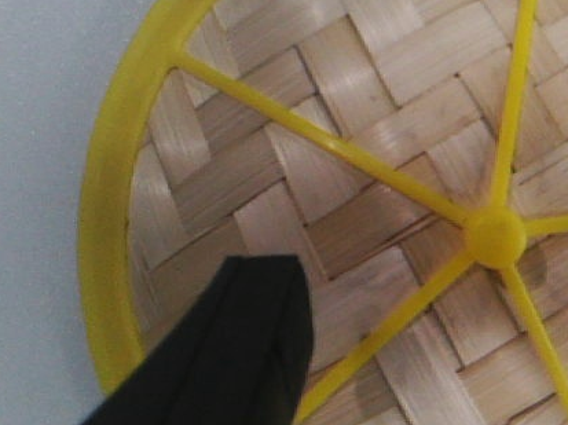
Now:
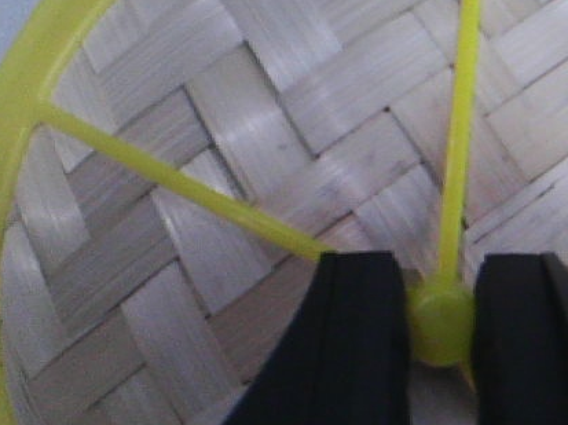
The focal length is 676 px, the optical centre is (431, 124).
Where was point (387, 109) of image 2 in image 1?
[457, 75]
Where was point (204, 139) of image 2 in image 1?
[310, 88]
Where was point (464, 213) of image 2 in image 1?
[513, 160]
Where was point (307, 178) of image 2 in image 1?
[391, 123]
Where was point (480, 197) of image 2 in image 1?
[527, 148]
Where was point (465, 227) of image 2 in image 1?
[513, 171]
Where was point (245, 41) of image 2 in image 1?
[347, 15]
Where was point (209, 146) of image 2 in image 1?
[314, 94]
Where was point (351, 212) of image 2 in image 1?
[424, 152]
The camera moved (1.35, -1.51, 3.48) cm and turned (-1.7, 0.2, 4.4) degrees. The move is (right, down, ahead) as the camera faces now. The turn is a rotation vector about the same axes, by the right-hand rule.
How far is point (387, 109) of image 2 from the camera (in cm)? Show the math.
Match in image 1: (457, 75)
Lens distortion: small
Without the rotation = (457, 75) rotated by (1.7, -0.2, -4.4) degrees = (450, 53)
Shift in x = 450 - 387 = 63 px
Pixels from centre = 450 - 431 = 19 px
Depth = (focal length * move right - pixels from centre * move ahead) / shift = (676 * 1.35 - 19 * 3.48) / 63 = (912.6 - 66.12) / 63 = 846.48 / 63 = 13.4 cm
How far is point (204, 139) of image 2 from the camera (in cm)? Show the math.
Match in image 1: (310, 88)
Lens distortion: small
Without the rotation = (310, 88) rotated by (1.7, -0.2, -4.4) degrees = (304, 77)
Shift in x = 304 - 204 = 100 px
Pixels from centre = 304 - 431 = -127 px
Depth = (focal length * move right - pixels from centre * move ahead) / shift = (676 * 1.35 - (-127) * 3.48) / 100 = (912.6 - (-441.96)) / 100 = 1354.56 / 100 = 13.5 cm
